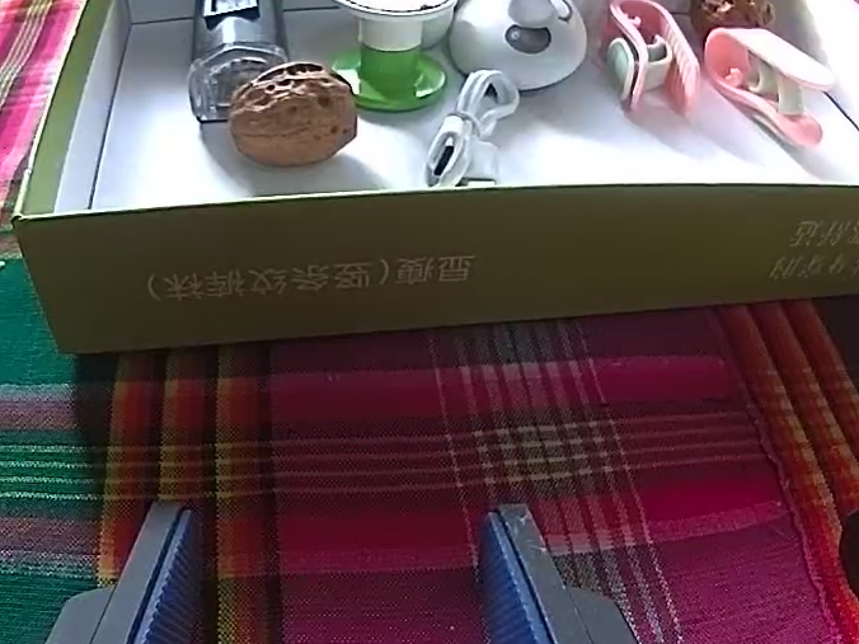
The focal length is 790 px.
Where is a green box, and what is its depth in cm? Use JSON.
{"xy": [151, 235], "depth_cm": 12.8}
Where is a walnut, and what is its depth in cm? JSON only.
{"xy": [292, 114], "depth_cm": 16.8}
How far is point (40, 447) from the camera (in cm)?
13.9
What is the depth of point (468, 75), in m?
0.215
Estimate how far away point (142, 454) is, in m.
0.138
